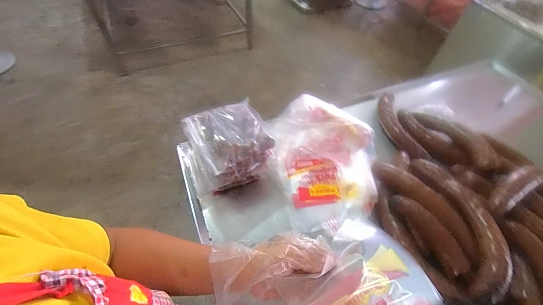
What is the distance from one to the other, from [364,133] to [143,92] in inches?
75.77

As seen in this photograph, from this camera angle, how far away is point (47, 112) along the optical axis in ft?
5.892

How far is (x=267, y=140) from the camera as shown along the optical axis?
48.2cm

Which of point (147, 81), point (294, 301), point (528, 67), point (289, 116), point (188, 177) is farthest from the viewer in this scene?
point (147, 81)

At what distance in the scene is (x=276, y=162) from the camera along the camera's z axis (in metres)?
0.558

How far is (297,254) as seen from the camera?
300 millimetres

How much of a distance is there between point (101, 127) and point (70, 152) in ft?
0.766

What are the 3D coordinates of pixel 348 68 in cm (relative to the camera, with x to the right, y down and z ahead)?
(67.8, -74.4, 225.1)

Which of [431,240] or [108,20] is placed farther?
[108,20]

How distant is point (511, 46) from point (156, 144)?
2196mm

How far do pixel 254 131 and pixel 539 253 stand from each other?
51.1 cm

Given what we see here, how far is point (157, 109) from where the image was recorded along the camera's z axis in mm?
1849

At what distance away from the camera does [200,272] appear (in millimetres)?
327

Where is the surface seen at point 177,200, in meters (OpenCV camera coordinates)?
(-0.522, 0.270, 1.457)

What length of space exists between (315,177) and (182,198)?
109.4cm

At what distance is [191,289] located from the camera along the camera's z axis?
335mm

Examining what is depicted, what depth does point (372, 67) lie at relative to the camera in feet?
7.270

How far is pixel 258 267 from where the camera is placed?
0.297 m

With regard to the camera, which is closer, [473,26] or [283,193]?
[283,193]

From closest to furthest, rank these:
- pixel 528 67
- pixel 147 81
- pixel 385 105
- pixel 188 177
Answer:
pixel 188 177
pixel 385 105
pixel 528 67
pixel 147 81

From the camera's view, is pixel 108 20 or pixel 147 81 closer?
pixel 147 81

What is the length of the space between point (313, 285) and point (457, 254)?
0.288 meters

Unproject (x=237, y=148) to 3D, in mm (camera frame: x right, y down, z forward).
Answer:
(-59, -7, 454)
